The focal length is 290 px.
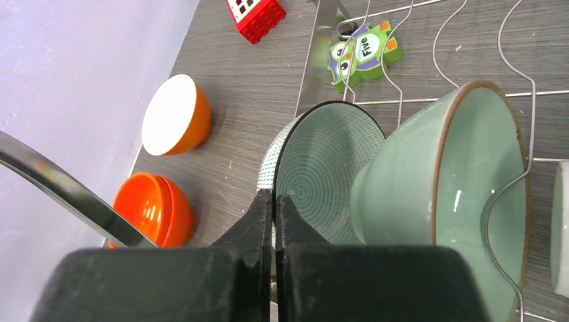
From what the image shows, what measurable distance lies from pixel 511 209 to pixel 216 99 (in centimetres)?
37.1

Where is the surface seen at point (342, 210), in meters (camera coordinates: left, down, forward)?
(-0.040, 0.030, 0.191)

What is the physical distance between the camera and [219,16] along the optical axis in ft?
1.605

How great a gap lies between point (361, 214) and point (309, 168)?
0.052 meters

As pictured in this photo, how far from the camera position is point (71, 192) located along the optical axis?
0.113 meters

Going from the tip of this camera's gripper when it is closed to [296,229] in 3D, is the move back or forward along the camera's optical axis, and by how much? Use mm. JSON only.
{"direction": "back", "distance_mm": 56}

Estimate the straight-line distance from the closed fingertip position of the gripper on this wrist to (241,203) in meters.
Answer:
0.201

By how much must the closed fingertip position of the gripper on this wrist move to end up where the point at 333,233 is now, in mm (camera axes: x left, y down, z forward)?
(-36, 26, 35)

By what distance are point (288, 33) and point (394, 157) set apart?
0.311 m

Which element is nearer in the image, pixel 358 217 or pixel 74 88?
pixel 358 217

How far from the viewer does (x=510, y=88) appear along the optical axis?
0.710ft

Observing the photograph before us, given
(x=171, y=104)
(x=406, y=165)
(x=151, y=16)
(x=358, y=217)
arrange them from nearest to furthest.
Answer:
(x=406, y=165) → (x=358, y=217) → (x=171, y=104) → (x=151, y=16)

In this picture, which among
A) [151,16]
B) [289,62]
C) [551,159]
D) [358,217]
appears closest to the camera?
[358,217]

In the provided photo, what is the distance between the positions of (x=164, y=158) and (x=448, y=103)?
17.27 inches

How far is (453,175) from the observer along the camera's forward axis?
164mm

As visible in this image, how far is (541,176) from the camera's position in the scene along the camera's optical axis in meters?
0.193

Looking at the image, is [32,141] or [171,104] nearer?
[171,104]

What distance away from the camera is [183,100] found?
0.390 m

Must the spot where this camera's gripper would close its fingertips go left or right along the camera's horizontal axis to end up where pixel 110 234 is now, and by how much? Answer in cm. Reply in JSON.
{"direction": "left", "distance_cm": 7.1}

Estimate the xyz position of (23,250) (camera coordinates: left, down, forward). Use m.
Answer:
(0.439, 0.146, 0.489)

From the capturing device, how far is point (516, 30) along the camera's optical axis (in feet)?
0.737

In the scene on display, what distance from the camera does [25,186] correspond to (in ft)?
1.544

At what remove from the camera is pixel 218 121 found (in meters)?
0.413

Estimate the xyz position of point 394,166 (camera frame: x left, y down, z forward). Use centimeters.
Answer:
(-4.5, 0.1, 11.6)

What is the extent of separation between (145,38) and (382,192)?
58.3cm

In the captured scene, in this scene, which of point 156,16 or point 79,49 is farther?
point 156,16
